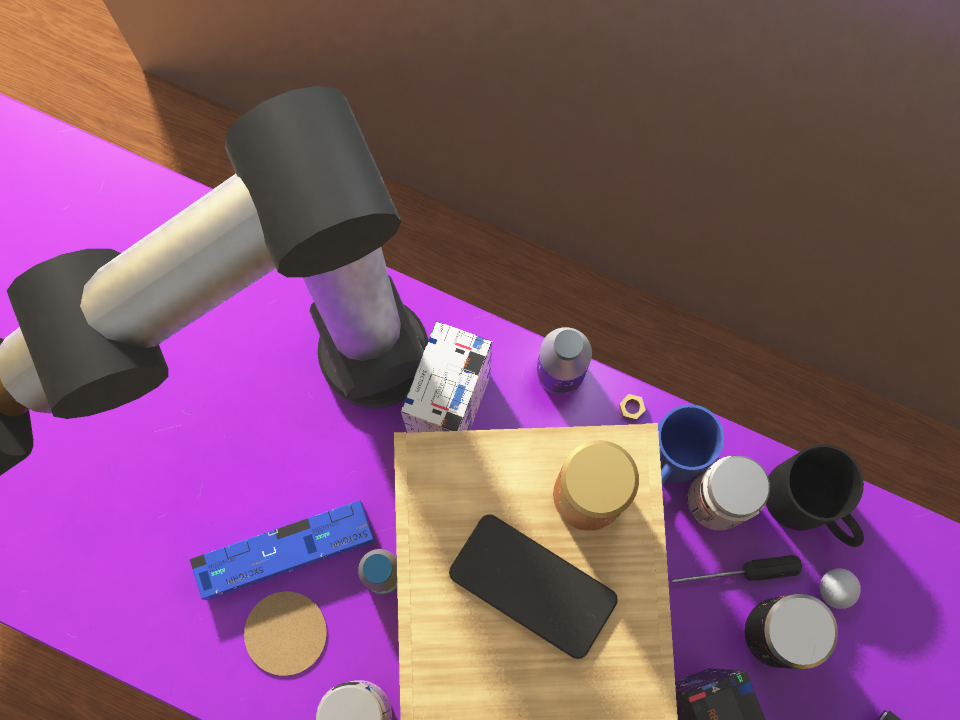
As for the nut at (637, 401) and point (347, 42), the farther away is point (347, 42).
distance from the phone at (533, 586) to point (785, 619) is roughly 0.29 m
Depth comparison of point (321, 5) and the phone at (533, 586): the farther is point (321, 5).
